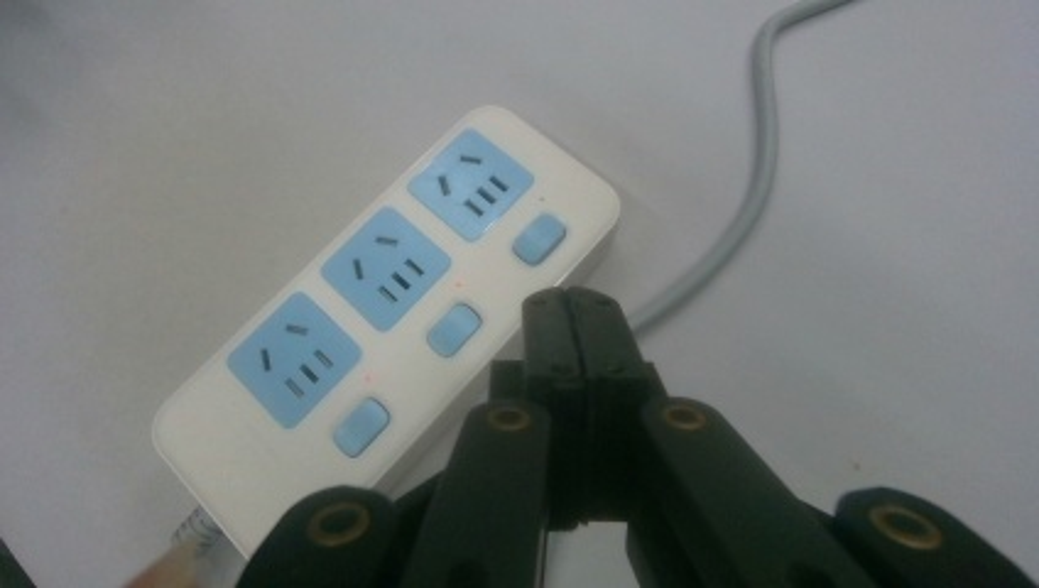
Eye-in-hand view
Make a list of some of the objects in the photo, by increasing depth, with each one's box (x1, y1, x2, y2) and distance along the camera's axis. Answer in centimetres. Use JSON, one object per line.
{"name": "white power strip", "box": [154, 108, 620, 556], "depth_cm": 17.2}
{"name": "gray cable", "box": [630, 0, 853, 336], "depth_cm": 21.0}

